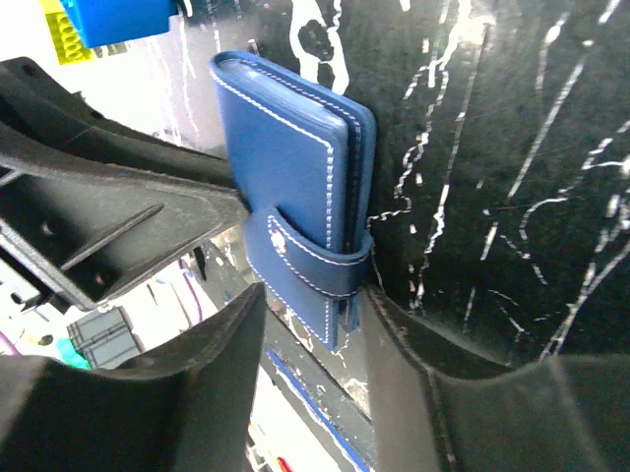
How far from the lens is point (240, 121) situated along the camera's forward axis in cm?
13.3

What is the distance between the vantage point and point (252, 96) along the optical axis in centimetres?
11.9

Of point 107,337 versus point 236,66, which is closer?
point 236,66

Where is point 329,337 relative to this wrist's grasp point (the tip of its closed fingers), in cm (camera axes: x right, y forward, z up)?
(0.7, 1.3, -2.1)

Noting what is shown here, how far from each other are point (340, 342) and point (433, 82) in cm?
14.2

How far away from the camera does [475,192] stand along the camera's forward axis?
90 mm

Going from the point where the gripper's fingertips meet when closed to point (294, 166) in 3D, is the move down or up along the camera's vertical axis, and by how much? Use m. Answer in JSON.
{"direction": "up", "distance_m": 0.042}

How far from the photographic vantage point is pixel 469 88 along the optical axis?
0.264ft

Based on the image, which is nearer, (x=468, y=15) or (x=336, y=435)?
(x=468, y=15)

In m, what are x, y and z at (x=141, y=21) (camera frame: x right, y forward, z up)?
(-0.077, 0.168, 0.096)

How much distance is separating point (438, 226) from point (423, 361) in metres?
0.042

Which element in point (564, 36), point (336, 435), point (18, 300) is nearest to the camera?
point (564, 36)

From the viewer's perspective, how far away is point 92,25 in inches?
6.15

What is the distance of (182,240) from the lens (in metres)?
0.173

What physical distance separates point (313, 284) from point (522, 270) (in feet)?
0.234

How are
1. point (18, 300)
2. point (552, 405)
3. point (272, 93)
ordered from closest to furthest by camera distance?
point (552, 405) < point (272, 93) < point (18, 300)

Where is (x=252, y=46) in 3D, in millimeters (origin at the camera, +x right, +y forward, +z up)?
(-23, 140, 71)

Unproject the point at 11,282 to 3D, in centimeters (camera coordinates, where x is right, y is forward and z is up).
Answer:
(-12.7, 16.0, -1.8)

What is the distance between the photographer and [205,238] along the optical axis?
0.173 meters

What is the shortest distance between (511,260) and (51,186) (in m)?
0.166

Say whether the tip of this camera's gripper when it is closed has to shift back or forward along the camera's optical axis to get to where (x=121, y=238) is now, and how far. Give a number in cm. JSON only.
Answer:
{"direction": "forward", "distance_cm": 2.0}

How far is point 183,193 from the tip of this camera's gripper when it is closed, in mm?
67

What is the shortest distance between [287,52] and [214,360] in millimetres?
98

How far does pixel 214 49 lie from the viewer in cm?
16.5

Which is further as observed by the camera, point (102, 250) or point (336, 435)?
point (336, 435)

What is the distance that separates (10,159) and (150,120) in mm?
188

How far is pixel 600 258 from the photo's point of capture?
2.91 inches
